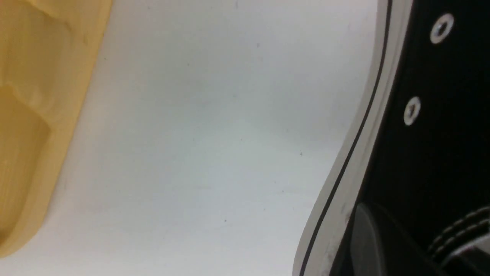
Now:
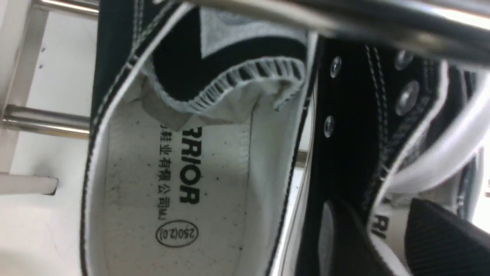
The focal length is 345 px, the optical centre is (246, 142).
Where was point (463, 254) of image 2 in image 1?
on the gripper
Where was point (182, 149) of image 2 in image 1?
out of view
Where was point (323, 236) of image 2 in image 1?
on the gripper
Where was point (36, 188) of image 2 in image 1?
out of view
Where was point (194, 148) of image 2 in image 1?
out of view
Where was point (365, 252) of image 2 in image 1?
on the gripper
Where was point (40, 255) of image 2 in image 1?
out of view
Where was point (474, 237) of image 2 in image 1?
on the gripper
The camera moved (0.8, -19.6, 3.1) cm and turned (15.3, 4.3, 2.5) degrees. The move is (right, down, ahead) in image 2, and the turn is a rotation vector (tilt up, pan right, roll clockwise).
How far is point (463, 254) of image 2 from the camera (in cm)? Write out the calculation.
In image 1: it moves with the camera, so can't triangulate
Depth by eye ≈ 8.9 cm
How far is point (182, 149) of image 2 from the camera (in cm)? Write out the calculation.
In image 1: out of view, so can't triangulate
Depth by eye ≈ 14.8 cm
